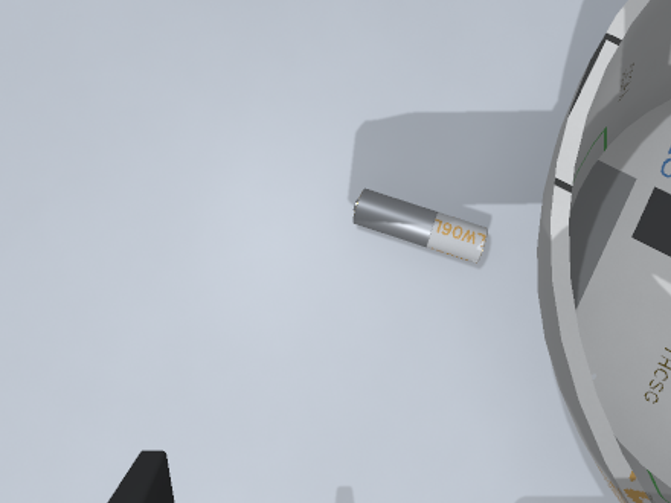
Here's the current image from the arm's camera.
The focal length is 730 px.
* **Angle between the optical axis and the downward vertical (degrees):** 9
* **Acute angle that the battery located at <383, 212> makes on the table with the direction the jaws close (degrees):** 18
